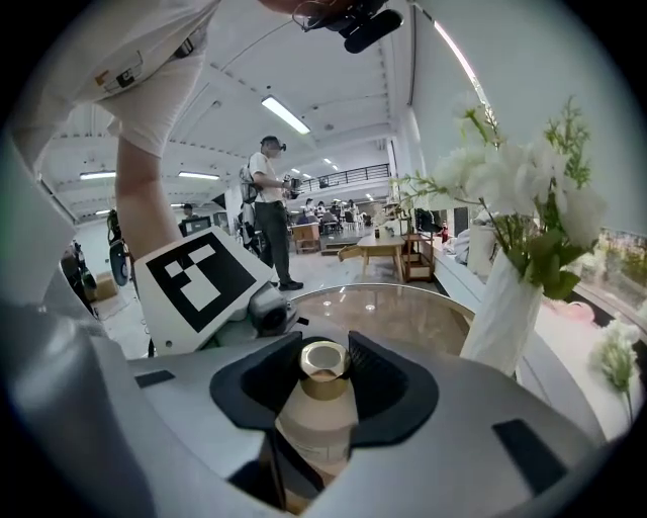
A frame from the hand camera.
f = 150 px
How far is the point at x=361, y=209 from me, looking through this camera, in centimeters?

466.1

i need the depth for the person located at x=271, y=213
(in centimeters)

155.2

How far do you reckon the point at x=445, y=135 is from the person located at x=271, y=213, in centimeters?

193.3

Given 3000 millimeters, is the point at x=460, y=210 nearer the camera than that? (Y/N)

Y

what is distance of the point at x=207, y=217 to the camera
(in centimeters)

169.4

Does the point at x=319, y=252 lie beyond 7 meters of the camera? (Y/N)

N

